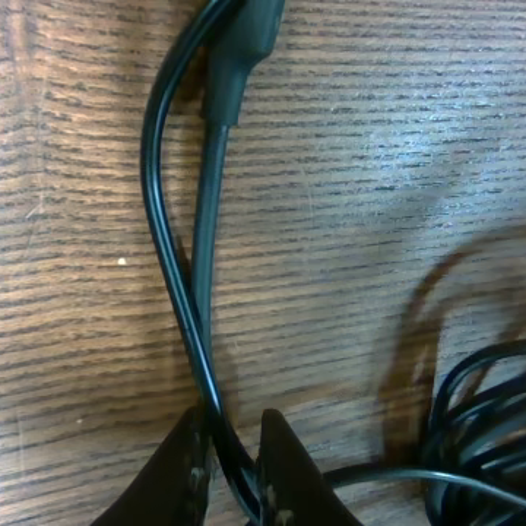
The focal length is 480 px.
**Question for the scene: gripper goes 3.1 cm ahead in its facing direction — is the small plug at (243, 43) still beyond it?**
no

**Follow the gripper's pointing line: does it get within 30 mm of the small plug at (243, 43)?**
no

